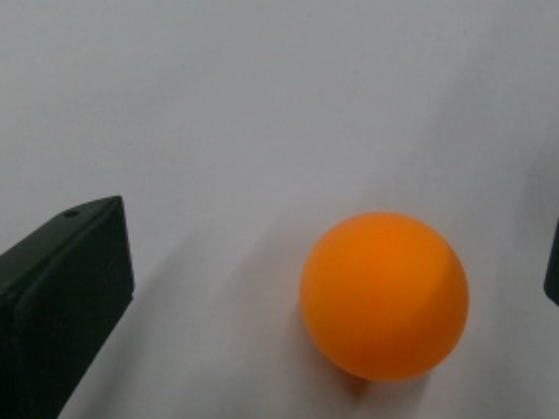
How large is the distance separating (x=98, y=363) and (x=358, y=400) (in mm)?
65

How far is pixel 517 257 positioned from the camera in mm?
141

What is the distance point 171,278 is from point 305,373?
44 mm

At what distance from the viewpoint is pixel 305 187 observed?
0.14 m

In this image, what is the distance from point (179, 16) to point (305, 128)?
0.07 m

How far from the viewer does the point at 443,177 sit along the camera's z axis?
0.504 feet

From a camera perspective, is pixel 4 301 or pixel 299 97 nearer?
pixel 4 301

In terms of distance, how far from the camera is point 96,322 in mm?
78

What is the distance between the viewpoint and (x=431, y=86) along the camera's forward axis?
179 millimetres

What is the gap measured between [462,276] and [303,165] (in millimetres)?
68

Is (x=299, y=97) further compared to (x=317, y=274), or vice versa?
(x=299, y=97)

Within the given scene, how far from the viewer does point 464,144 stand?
0.16 meters

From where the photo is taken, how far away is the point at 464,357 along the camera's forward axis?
119 mm

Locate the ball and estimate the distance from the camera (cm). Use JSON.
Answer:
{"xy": [385, 295], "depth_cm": 8.6}

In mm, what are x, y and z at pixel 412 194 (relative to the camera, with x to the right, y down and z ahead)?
(47, -5, 147)

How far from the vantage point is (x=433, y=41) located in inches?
7.69

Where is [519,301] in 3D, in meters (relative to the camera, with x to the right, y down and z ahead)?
(0.077, 0.029, 0.132)

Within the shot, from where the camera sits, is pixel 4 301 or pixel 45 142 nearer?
pixel 4 301
